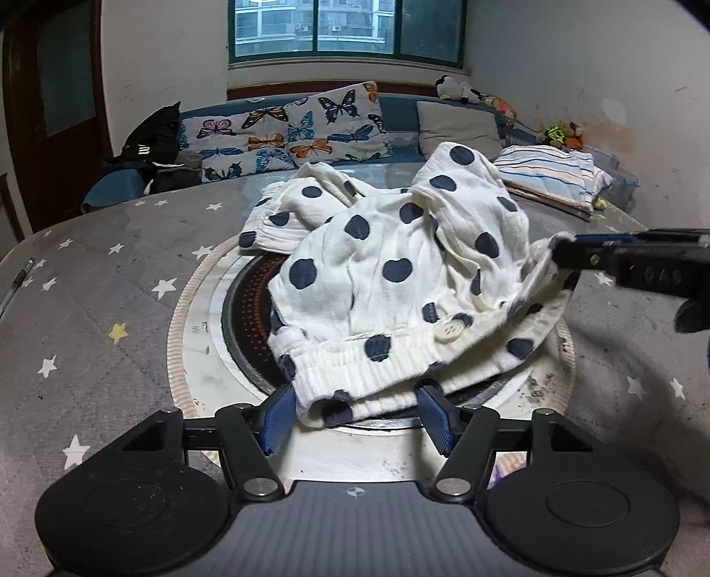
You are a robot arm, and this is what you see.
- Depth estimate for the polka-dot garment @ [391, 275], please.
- about 21.9 centimetres
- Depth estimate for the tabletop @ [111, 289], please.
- about 25.5 centimetres
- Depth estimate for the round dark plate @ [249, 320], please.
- about 23.6 centimetres
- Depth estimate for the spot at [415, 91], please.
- about 213.9 centimetres
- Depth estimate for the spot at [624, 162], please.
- about 133.4 centimetres
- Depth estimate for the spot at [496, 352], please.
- about 19.5 centimetres
